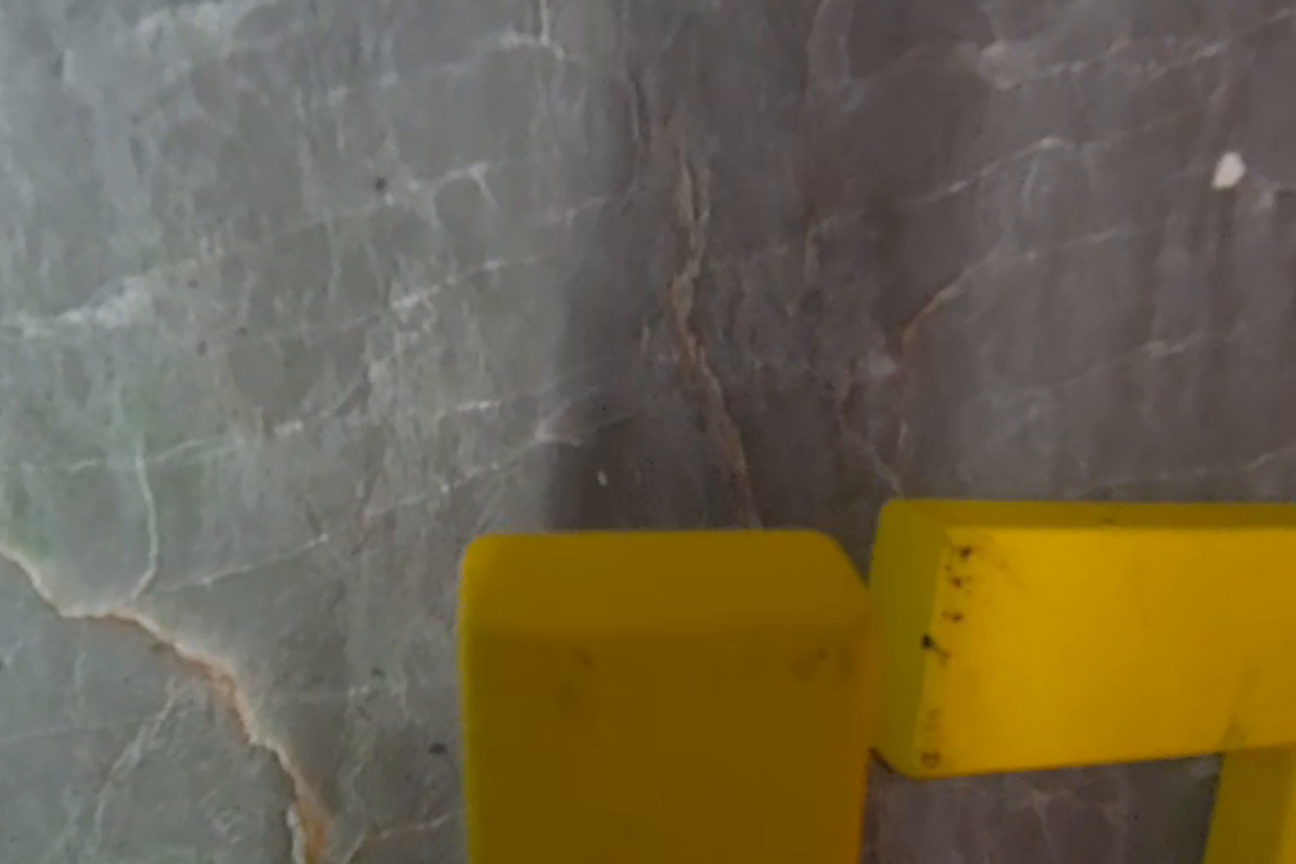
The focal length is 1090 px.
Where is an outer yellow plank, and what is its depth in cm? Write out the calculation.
Position in the image: (1075, 632)
Opposite edges: (1182, 504), (1182, 754)
Apparent span = 754 − 504 = 250 px
Actual span ≈ 3.1 cm
Distance = focal length × actual span ÷ apparent span = 1090 × 3.1 ÷ 250 = 13.5 cm
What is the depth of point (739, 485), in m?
0.13
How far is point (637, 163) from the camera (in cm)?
11.8
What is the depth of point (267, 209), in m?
0.11
